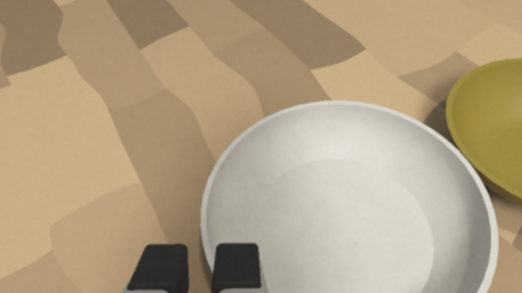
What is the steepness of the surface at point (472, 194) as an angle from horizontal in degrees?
roughly 83°
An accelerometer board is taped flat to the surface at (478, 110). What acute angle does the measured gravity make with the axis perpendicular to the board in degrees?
roughly 46°
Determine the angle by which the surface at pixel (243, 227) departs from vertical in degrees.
roughly 54°
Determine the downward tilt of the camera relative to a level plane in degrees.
roughly 51°
